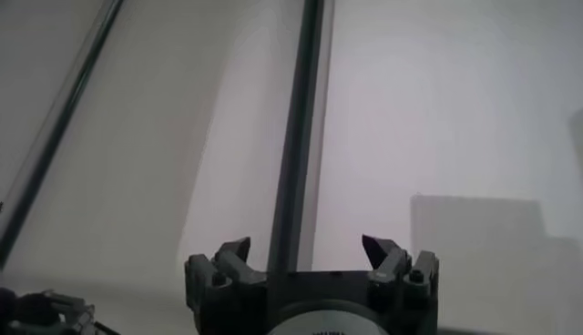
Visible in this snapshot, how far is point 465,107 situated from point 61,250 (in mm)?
1669

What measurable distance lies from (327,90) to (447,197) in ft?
2.060

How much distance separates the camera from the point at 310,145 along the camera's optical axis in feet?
3.883

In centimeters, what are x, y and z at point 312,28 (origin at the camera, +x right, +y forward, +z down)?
(8.7, 136.3, -65.7)

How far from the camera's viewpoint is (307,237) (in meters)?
1.061

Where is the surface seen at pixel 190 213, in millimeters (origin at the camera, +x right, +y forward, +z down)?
(-396, 1154, 157)

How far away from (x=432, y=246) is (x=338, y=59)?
84.7 centimetres

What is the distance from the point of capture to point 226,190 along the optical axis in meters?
1.162

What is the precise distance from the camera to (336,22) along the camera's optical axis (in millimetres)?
1391

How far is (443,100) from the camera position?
3.752 ft

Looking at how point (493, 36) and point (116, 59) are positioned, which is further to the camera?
point (116, 59)

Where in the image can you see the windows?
(410, 109)

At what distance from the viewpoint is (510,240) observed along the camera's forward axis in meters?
0.934

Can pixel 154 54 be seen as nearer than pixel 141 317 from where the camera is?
No

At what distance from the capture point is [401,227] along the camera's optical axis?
1.010 metres

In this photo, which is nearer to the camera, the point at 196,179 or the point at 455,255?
the point at 455,255

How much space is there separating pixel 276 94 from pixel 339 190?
0.500 metres

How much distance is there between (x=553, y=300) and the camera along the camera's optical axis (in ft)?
2.793
